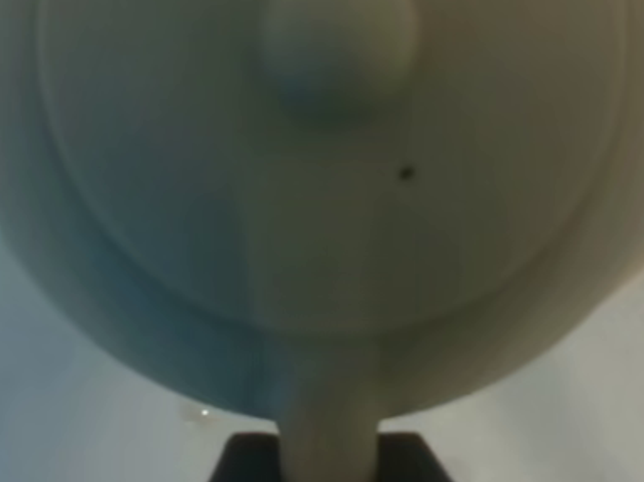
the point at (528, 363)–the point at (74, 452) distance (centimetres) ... 9.1
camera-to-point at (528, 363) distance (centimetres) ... 17.7
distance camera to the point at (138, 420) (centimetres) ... 20.2
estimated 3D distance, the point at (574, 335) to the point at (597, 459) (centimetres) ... 2.6
